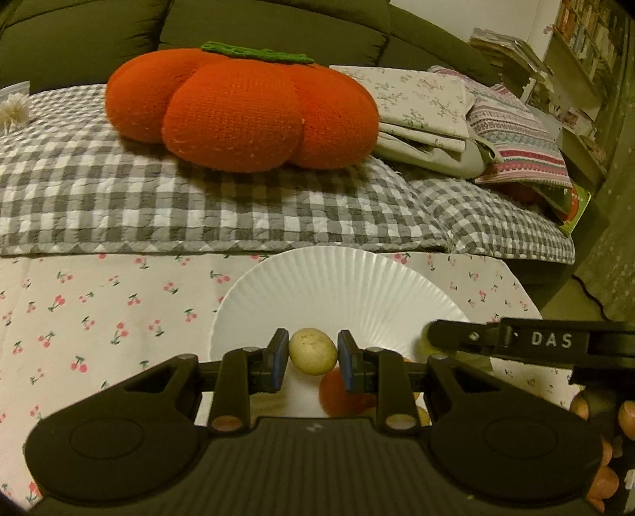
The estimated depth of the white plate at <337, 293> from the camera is 237 mm.
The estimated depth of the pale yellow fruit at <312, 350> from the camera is 140 mm.
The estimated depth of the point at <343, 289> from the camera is 241 mm.
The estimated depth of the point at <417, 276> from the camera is 253 mm.
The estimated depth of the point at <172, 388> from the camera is 72 mm.
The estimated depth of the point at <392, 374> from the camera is 83 mm.
